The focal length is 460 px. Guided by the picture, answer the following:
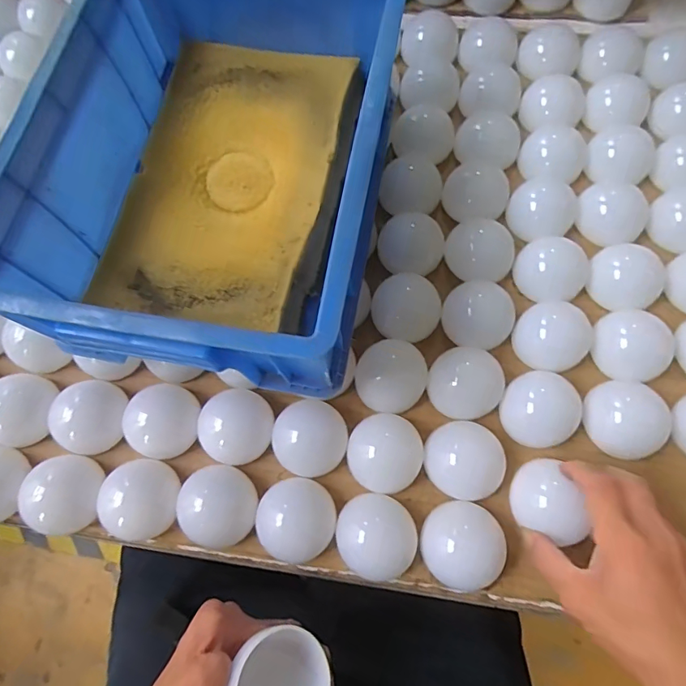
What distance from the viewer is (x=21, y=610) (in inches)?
42.51

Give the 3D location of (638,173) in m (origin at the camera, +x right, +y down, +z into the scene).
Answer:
(0.299, -0.172, 0.461)

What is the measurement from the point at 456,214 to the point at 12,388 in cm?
45.1

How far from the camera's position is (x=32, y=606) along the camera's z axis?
107.8 centimetres

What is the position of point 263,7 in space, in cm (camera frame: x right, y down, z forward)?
(-7.2, -30.3, 41.3)

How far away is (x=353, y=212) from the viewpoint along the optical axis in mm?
416

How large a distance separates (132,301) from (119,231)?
67mm

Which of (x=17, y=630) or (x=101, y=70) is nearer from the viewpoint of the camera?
(x=101, y=70)

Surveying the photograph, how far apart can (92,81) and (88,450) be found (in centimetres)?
31.5

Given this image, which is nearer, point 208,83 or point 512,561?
point 512,561

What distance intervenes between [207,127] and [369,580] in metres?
0.43

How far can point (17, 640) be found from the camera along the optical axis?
3.536ft

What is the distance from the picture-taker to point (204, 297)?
1.221 feet

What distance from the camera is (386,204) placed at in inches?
18.86

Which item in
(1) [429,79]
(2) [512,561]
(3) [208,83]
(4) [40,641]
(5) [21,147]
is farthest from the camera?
(4) [40,641]

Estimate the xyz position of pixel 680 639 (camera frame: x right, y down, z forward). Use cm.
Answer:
(19.3, 17.0, 26.1)

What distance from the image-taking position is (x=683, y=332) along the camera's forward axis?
0.41 meters

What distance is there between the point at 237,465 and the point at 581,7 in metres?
0.67

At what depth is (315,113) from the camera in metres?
0.42

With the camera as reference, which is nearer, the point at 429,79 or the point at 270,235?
the point at 270,235

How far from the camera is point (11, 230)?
12.91 inches

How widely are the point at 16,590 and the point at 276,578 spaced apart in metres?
1.03

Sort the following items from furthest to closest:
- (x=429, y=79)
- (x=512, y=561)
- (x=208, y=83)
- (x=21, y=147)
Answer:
(x=429, y=79) > (x=208, y=83) > (x=512, y=561) > (x=21, y=147)
